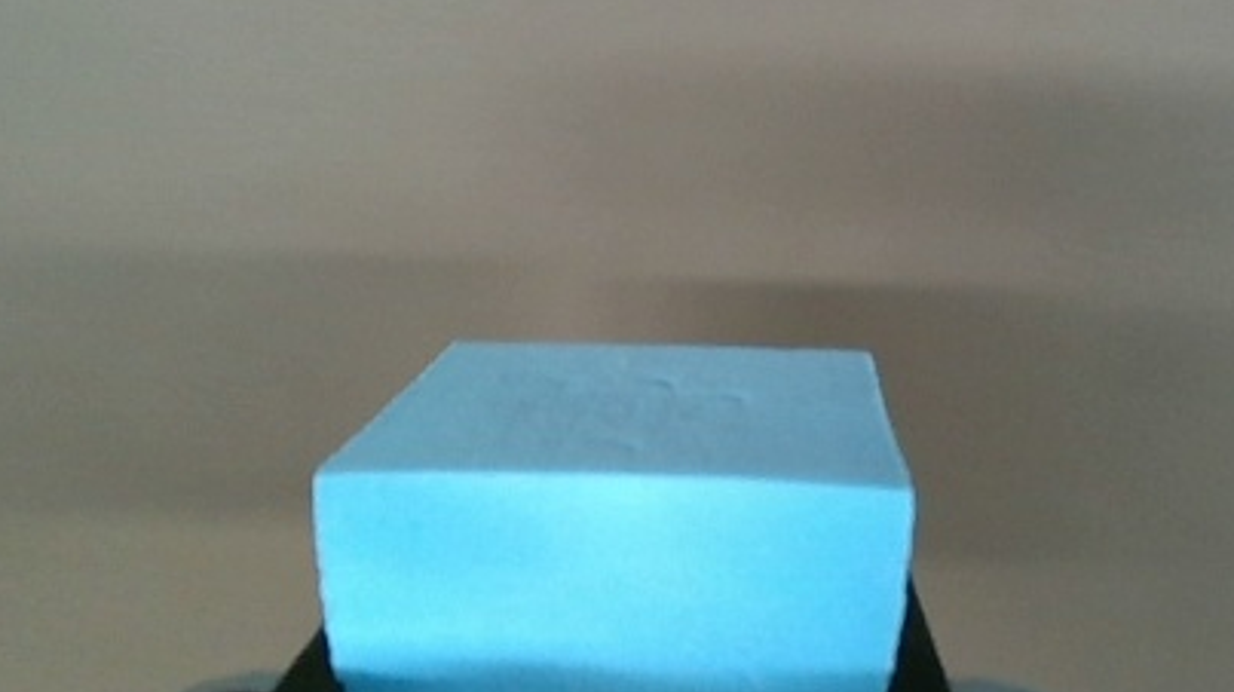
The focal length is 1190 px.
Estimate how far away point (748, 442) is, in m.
0.137
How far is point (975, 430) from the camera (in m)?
0.282
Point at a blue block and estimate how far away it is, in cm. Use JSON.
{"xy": [617, 561], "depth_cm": 12.6}
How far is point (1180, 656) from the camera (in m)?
0.296
